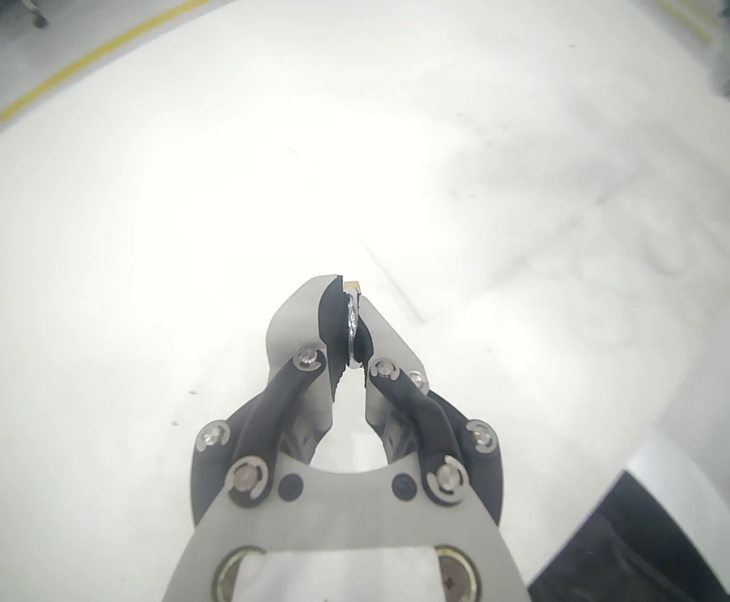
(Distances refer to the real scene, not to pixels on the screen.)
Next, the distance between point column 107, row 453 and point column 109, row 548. 6.6cm.
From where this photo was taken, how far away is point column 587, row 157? 24.1cm.
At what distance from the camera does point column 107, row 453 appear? 18.7cm.
